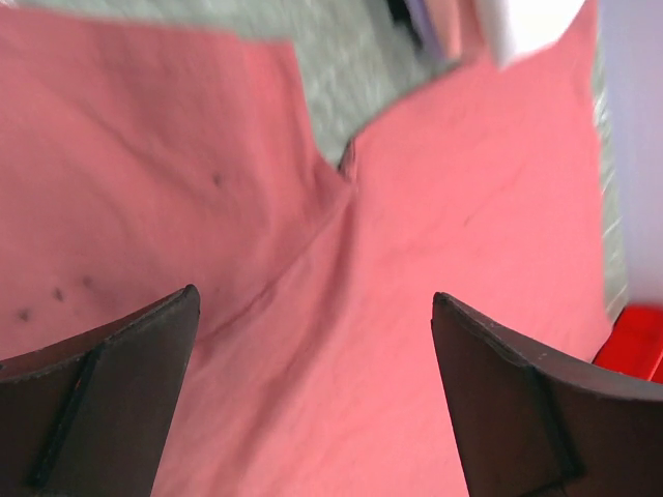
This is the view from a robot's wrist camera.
How far should the hand move laterally to line up with the red cloth seen at (162, 166)? [centimetres]
8.0cm left
How far is the red cloth seen at (162, 166) in front of your fingers, counting only the direction they point? [centimetres]
roughly 8.0cm
